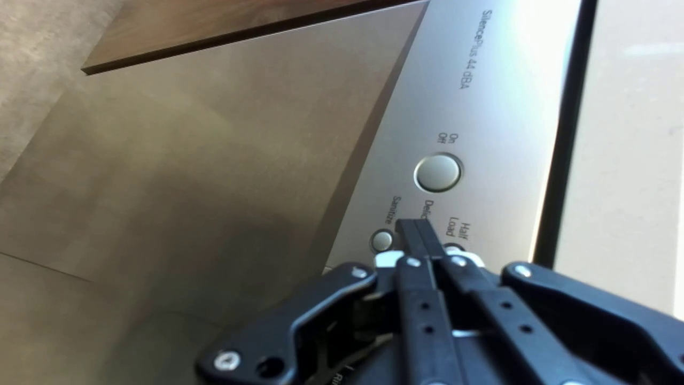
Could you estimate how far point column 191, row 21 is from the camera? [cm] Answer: 45.9 centimetres.
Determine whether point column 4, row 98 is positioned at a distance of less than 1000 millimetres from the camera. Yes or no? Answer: Yes.
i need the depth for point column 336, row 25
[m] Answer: 0.314 metres.
